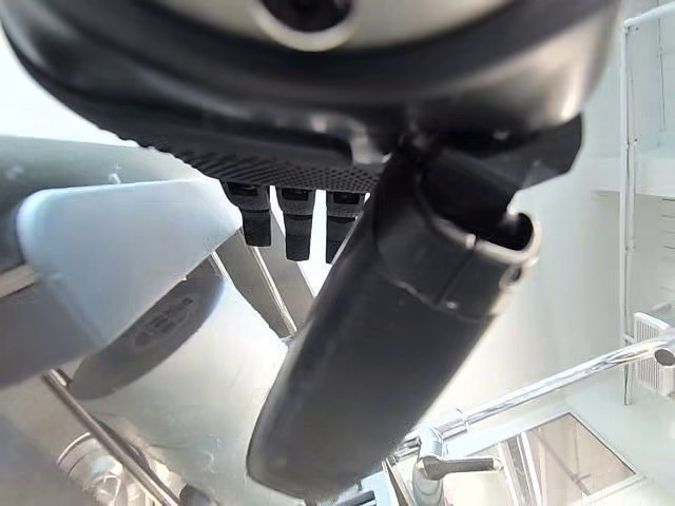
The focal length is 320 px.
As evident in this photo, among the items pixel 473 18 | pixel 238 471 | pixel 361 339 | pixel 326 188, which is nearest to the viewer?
pixel 473 18

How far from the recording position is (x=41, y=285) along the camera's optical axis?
81 millimetres

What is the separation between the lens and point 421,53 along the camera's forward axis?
0.140ft

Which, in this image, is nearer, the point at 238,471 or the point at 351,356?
the point at 351,356

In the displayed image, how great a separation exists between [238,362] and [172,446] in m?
0.045

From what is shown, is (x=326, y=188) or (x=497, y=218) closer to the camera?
(x=497, y=218)

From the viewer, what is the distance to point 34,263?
81 millimetres

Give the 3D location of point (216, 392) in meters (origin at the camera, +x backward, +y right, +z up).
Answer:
(-0.157, -0.065, -0.062)

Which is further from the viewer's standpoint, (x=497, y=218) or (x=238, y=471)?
(x=238, y=471)

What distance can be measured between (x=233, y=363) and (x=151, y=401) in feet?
0.125

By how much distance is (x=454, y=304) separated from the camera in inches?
2.25

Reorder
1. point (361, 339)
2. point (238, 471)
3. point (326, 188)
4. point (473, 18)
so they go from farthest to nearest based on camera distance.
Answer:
1. point (238, 471)
2. point (326, 188)
3. point (361, 339)
4. point (473, 18)

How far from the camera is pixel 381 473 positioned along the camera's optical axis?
1.309 feet

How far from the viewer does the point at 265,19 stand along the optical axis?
0.041 meters

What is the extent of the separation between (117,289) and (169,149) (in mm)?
65

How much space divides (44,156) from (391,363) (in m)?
0.135

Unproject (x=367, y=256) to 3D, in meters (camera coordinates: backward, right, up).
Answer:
(-0.058, 0.003, 0.002)

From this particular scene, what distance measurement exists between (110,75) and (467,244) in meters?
0.059

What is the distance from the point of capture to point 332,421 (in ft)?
0.235

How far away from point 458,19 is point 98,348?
11.0 cm

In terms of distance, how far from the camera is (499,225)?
57 mm

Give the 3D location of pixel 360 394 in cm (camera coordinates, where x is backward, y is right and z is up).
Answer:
(-6.8, 0.2, -2.7)

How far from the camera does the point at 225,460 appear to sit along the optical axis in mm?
160
